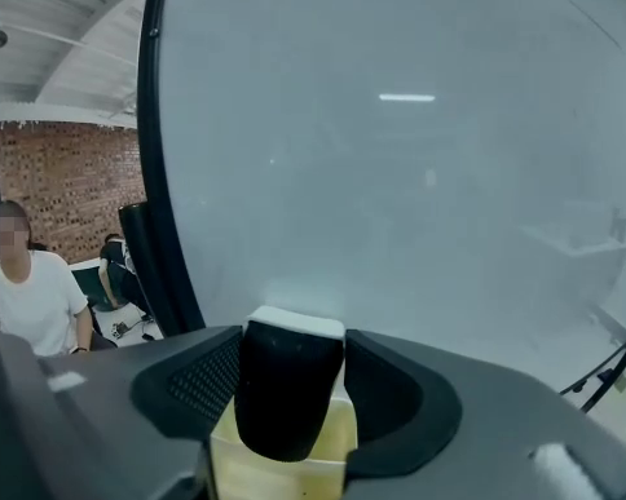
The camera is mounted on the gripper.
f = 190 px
### What's the camera's distance to the eraser at (289, 405), in cm? Roughly is fine.
Roughly 10 centimeters

### Depth check: which is nearer the camera, the point at (173, 305) or the point at (260, 127)?
The point at (260, 127)

### what's the real distance the point at (340, 153) to the eraser at (289, 405)
[cm] Roughly is fine.
Roughly 14 centimeters

### Find out if the point at (393, 251) is farther than 23 centimeters from the camera
Reply YES or NO.
NO

